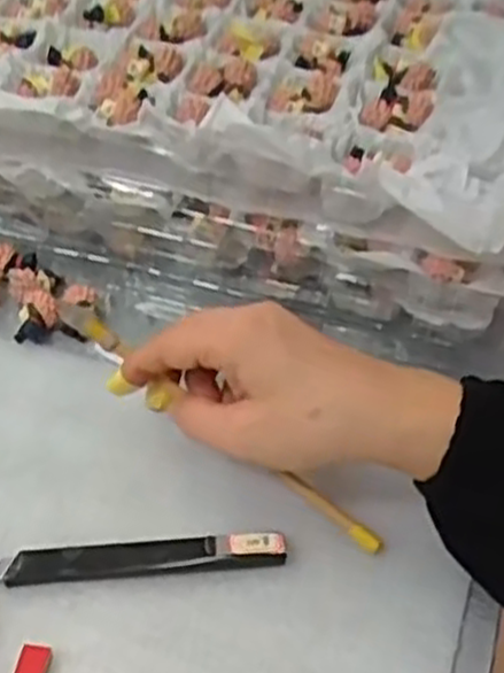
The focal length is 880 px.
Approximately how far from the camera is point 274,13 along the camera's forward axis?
0.595m

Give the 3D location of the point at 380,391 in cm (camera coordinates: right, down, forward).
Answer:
(5.1, 2.3, 35.6)

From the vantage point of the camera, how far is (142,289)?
1.713 ft

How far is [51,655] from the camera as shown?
1.124ft

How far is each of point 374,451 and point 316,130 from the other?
0.208 meters

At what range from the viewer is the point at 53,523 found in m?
0.392

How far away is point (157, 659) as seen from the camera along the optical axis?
1.147ft

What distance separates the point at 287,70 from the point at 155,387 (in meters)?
0.226

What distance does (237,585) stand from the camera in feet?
1.233

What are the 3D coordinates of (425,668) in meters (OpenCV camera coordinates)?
(0.071, 0.137, 0.356)

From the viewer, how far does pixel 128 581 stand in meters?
0.370

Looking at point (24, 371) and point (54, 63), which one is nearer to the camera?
point (24, 371)

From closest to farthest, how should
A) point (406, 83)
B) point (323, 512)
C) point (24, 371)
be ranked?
point (323, 512) < point (24, 371) < point (406, 83)

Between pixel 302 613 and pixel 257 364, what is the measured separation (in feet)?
0.356

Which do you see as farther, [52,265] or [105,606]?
[52,265]

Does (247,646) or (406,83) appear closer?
(247,646)

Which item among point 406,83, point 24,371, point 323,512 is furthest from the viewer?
point 406,83

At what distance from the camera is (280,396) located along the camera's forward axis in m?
0.355

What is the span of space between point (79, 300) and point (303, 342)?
6.79 inches

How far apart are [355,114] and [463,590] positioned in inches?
10.32

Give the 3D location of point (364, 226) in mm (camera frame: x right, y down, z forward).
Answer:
(58, -56, 473)

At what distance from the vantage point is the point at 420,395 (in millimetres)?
360

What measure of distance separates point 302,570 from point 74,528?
10.5 centimetres
